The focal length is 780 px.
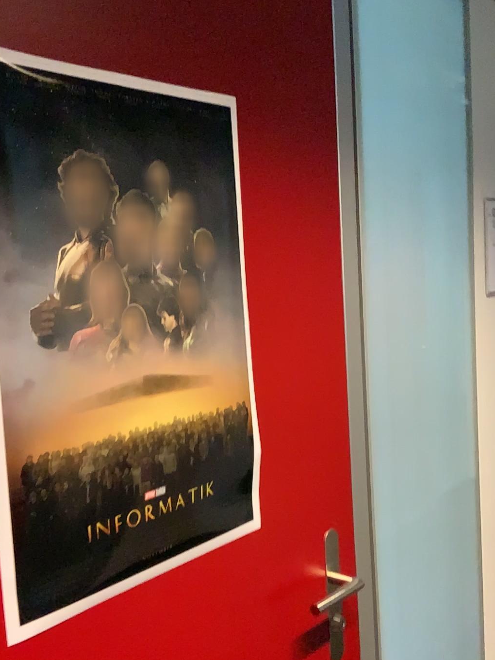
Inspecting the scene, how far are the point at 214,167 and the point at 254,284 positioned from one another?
0.59 ft

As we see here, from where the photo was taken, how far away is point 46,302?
847mm

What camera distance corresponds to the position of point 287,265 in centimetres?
120

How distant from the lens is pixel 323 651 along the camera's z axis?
4.23 feet

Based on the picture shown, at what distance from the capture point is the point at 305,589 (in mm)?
1259

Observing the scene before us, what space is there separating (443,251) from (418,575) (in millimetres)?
675

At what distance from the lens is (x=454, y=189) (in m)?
1.68

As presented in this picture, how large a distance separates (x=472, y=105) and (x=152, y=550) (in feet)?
4.07

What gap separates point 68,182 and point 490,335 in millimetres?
1213

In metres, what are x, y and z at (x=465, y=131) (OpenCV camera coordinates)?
(0.48, -0.43, 1.71)

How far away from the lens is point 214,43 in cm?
107

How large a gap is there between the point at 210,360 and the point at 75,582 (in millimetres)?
334

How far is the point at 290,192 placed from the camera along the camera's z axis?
1212 mm

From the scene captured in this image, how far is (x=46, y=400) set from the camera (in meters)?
0.85

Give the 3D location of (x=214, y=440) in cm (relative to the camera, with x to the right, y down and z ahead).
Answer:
(-5, 15, 106)

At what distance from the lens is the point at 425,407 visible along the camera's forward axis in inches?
62.8

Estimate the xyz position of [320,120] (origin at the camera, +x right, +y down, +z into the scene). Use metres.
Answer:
(0.12, -0.34, 1.28)

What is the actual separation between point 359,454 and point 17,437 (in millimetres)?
722
